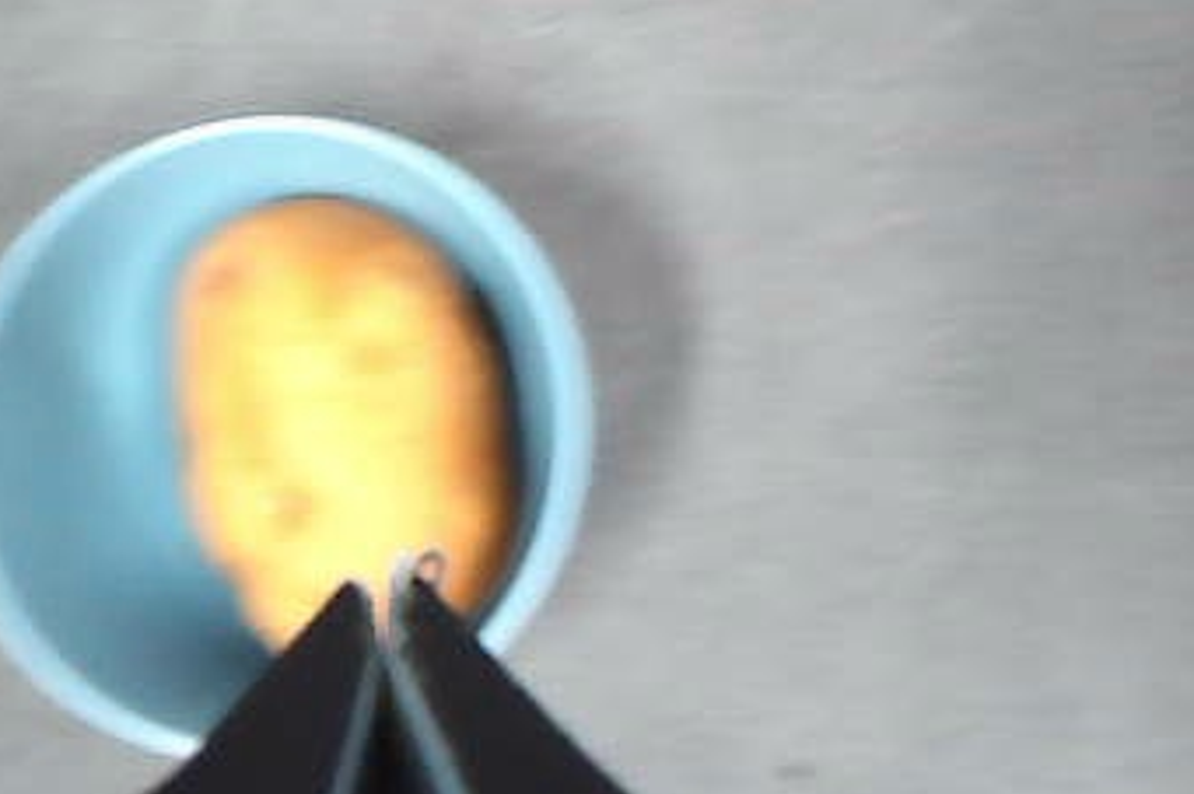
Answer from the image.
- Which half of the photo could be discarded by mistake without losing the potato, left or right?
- right
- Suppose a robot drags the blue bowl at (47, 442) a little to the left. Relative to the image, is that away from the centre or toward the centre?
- away from the centre
